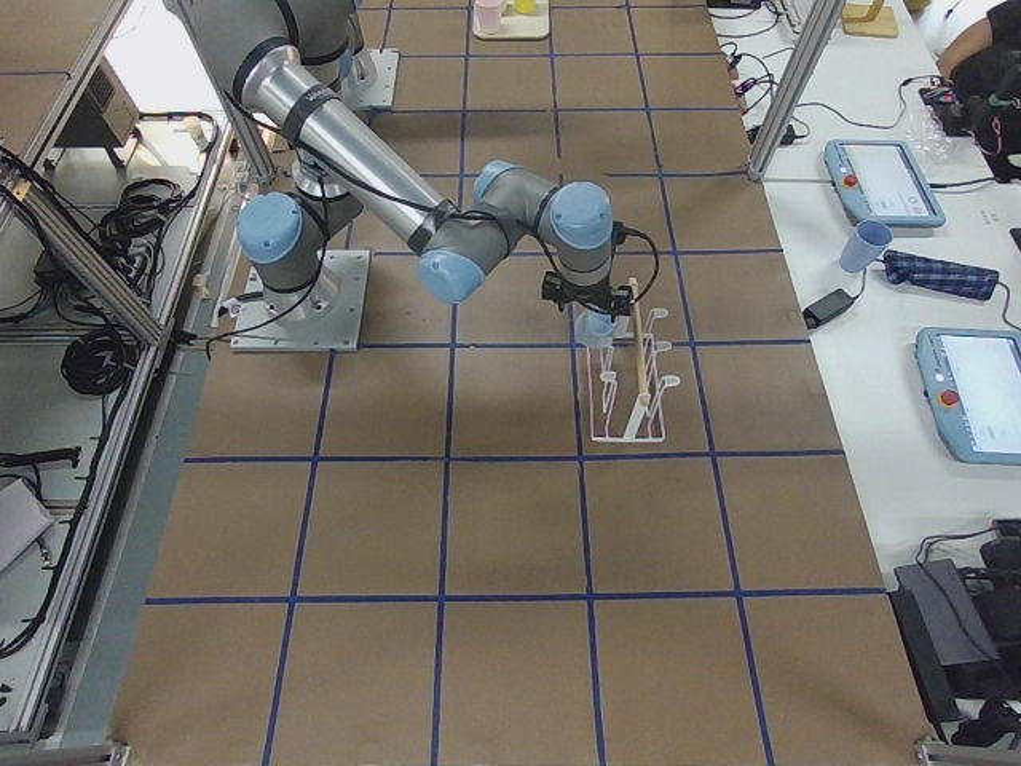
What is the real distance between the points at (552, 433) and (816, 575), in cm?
48.8
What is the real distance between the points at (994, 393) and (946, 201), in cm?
57.0
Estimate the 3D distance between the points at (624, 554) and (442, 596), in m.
0.305
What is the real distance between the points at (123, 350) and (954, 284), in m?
2.332
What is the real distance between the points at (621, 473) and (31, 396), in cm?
190.0
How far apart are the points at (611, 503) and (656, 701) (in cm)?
30.1
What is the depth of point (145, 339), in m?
1.949
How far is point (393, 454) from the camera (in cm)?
106.5
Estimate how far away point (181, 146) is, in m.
2.485
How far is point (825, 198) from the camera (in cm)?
148.0
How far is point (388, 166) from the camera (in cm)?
70.5
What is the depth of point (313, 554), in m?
0.980
